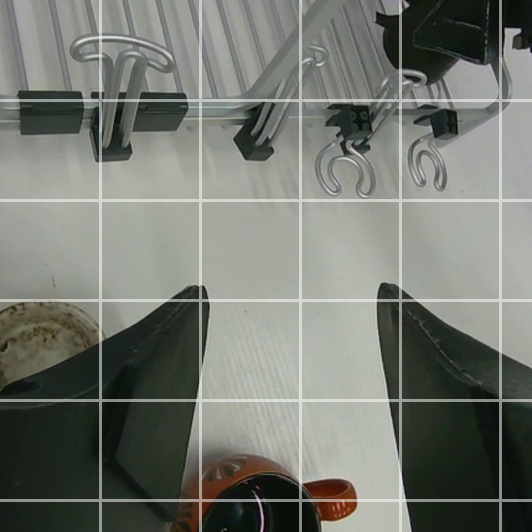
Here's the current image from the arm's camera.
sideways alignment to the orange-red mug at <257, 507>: left: 19 millimeters
